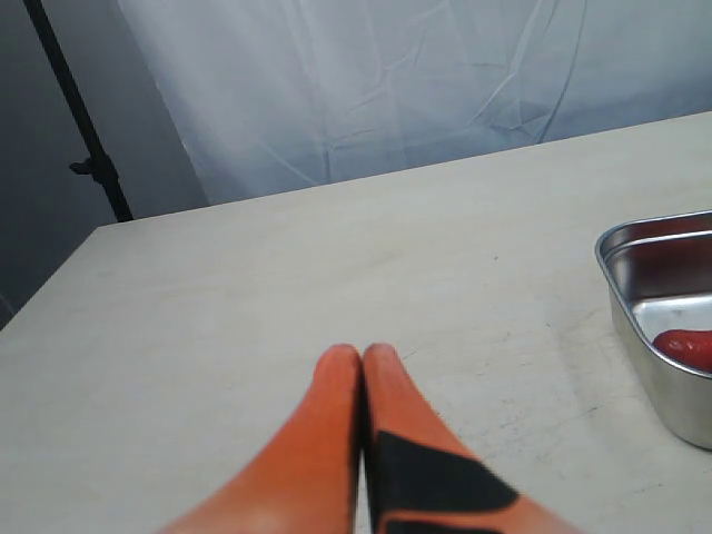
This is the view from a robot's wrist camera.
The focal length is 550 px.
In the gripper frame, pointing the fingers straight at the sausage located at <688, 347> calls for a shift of 197 millimetres to the right and 103 millimetres down.
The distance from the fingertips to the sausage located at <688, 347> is 289 millimetres.
